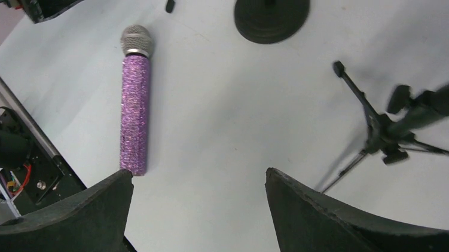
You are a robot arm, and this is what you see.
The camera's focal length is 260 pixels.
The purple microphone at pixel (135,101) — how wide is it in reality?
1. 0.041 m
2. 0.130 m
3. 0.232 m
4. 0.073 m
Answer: 1.
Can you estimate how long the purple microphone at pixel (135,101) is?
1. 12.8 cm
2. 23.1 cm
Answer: 2.
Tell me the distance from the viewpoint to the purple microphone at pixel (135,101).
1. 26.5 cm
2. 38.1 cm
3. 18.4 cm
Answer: 2.
